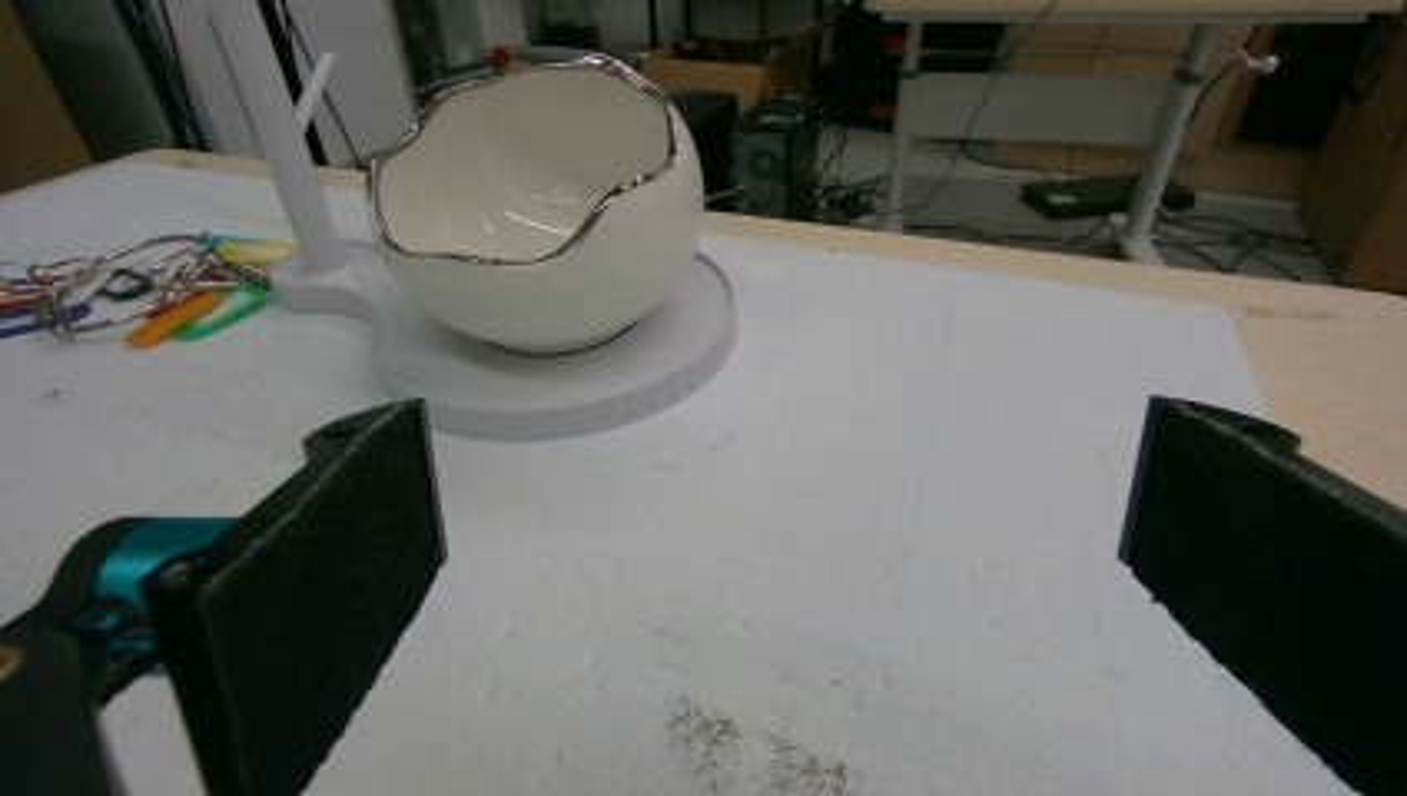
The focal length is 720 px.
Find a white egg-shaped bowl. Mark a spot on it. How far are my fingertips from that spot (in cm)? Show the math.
Where the fingertips would meet: pixel (759, 453), depth ≈ 11.2 cm
White egg-shaped bowl: pixel (535, 190), depth ≈ 32.5 cm
Forward = object depth − fingertip depth = 32.5 − 11.2 = 21.3 cm
Right of the fingertips ≈ -8.3 cm
Down from the fingertips ≈ -10.3 cm
Straight-line distance = √(forward² + right² + down²) = √(21.3² + (-8.3)² + (-10.3)²) = 25.1 cm
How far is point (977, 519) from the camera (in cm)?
23.4
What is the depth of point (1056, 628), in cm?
19.9
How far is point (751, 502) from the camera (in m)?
0.25
